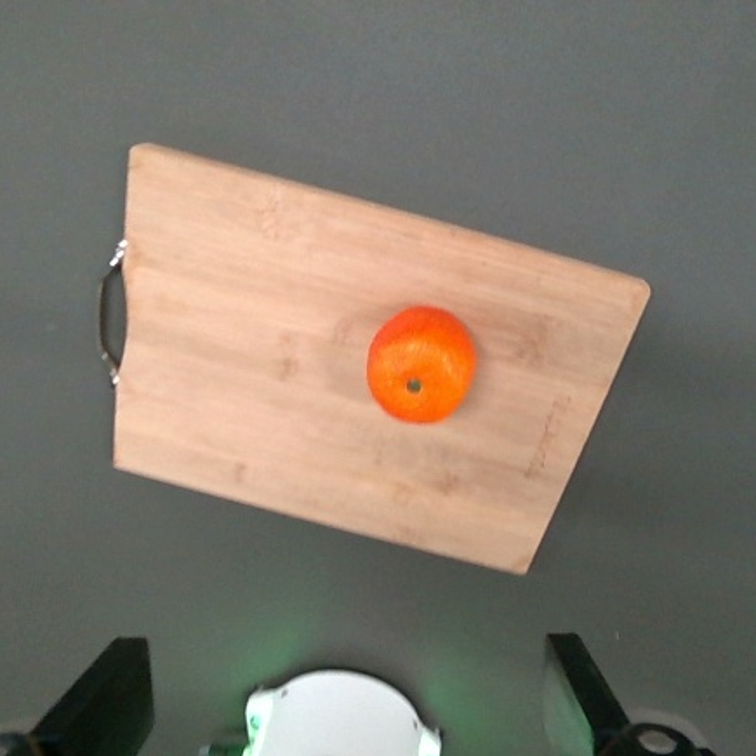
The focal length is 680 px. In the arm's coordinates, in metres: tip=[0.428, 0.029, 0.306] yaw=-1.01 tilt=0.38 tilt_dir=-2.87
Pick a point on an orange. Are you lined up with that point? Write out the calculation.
Orange: at (423, 365)
Going straight down, the gripper lands at: (422, 341)
Offset right in the image ≈ 0.001 m
Offset up in the image ≈ -0.014 m
Image right, in the arm's axes = (cos(yaw), sin(yaw)) = (cos(-1.01), sin(-1.01)) = (0.532, -0.847)
Image up, in the arm's axes = (-sin(yaw), cos(yaw)) = (0.847, 0.532)
Move = offset right * image right + offset up * image up = 0.001 * (0.532, -0.847) + (-0.014) * (0.847, 0.532) = (-0.011, -0.008) m
New position = tip + move = (0.428, 0.029) + (-0.011, -0.008) = (0.417, 0.021) m
Length of the move = sqrt((-0.011)^2 + (-0.008)^2) = 0.014 m
Lined up (within 0.02 m)? 0.014 < 0.02, so yes
